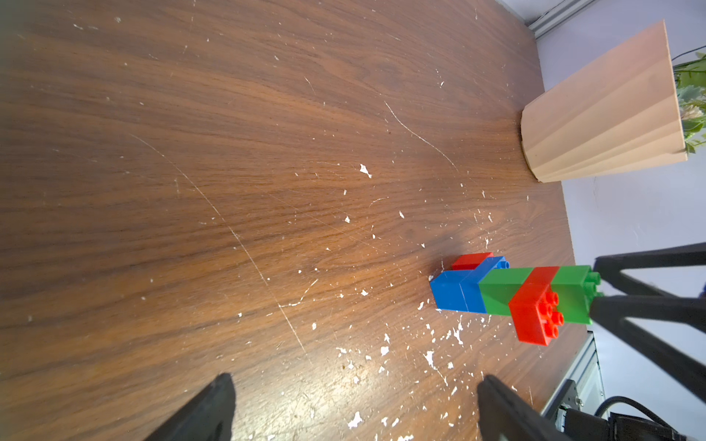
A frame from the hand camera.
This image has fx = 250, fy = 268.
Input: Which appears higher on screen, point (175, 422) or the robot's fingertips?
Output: The robot's fingertips
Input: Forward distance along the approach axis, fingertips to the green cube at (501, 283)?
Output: About 121 millimetres
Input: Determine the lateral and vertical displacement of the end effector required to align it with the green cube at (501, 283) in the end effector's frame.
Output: Right by 136 millimetres, then down by 54 millimetres
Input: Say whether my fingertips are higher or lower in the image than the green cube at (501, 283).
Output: Lower
